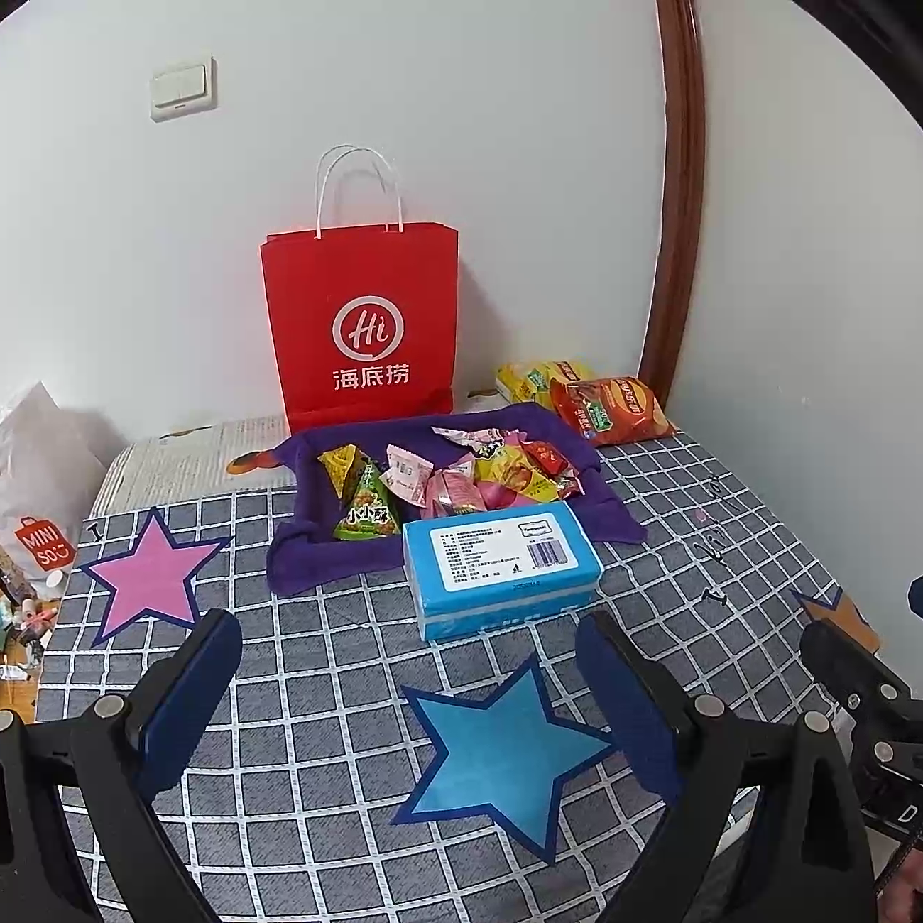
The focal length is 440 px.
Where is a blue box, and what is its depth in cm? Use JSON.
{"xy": [477, 571], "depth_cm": 33.3}
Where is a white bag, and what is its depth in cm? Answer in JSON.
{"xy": [43, 501], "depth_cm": 44.8}
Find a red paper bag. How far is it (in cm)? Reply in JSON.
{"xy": [358, 302], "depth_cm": 46.4}
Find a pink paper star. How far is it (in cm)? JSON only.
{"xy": [150, 578], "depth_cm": 38.9}
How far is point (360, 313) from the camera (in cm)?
47.3
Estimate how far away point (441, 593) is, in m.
0.320
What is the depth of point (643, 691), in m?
0.073
